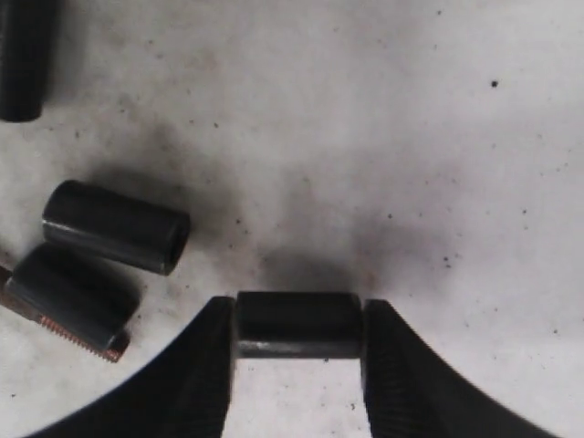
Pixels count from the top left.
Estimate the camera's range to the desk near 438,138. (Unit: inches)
4.4
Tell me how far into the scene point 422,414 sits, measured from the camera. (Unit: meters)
0.071
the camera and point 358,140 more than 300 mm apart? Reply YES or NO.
NO
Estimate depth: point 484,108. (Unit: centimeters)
10.7
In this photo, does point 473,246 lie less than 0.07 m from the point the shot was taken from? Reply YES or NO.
NO
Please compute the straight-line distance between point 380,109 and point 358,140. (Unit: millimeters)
9
